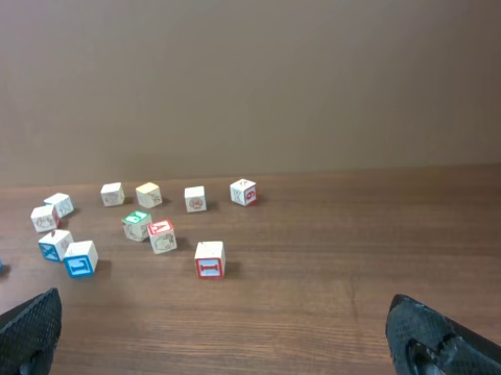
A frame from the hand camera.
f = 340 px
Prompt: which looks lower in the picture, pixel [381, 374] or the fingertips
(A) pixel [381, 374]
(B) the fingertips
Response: A

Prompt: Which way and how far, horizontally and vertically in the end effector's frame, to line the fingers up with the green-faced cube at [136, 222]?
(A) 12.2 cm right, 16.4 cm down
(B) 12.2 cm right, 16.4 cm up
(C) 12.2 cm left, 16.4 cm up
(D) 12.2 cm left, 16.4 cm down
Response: D

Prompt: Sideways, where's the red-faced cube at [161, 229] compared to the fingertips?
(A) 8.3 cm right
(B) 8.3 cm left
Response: B

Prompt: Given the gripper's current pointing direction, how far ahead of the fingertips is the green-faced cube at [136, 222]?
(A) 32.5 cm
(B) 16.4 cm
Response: A

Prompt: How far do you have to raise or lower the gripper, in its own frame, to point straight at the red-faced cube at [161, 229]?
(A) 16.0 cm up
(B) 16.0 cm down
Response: B

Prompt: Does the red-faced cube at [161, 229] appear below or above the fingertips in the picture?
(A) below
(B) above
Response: B

